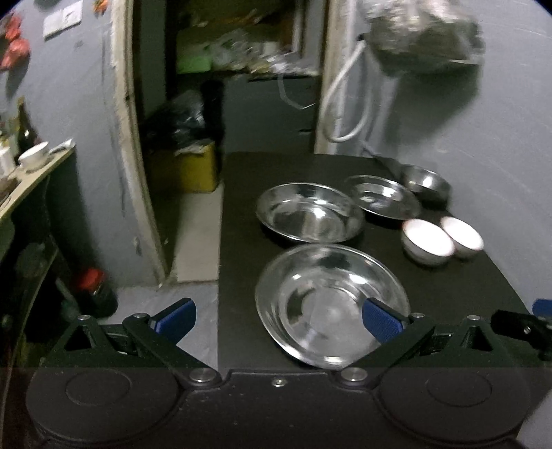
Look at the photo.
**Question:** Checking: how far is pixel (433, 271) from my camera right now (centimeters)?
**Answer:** Close to 34.3 centimeters.

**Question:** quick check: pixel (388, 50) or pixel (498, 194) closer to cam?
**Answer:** It's pixel (498, 194).

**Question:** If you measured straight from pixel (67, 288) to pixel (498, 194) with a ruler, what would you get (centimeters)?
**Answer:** Approximately 155.9 centimeters.

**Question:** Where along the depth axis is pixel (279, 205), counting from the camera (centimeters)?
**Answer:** 43.2 centimeters from the camera.

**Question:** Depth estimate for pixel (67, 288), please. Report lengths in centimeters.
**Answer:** 89.5 centimeters.

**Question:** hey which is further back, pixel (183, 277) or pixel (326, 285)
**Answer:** Pixel (183, 277), I'd say.

